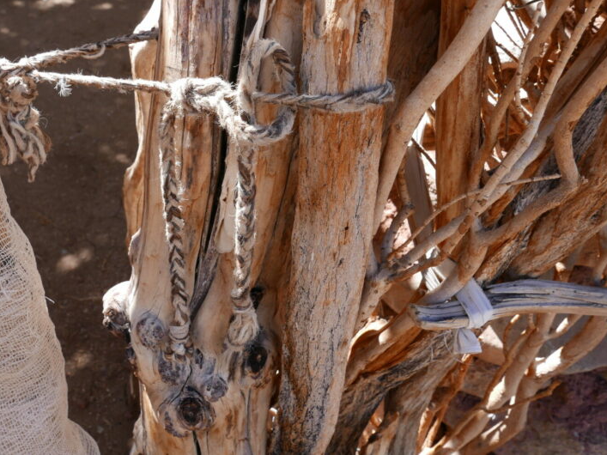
Which has the larger distance to the camera, point (244, 115) or point (512, 273)? Answer: Point (512, 273).
Which has the larger distance to the camera, point (584, 203) or point (313, 49)? Answer: Point (584, 203).
How much is the distance from the rope knot located at (16, 119) to point (512, 273)? Answer: 58.2 centimetres.
How far from the camera would you say the rope knot located at (16, 119) is? Answer: 106.0 centimetres.
